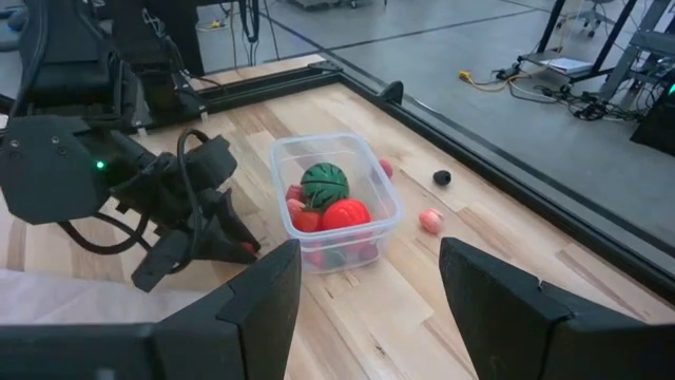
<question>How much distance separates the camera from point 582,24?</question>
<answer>Roughly 364 centimetres</answer>
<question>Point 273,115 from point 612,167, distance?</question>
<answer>Roughly 227 centimetres</answer>
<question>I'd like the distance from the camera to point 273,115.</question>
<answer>Roughly 65 centimetres</answer>
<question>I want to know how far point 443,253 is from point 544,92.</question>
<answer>Roughly 324 centimetres</answer>
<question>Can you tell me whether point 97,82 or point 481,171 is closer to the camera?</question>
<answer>Point 97,82</answer>
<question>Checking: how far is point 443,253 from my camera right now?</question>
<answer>Roughly 10 centimetres</answer>
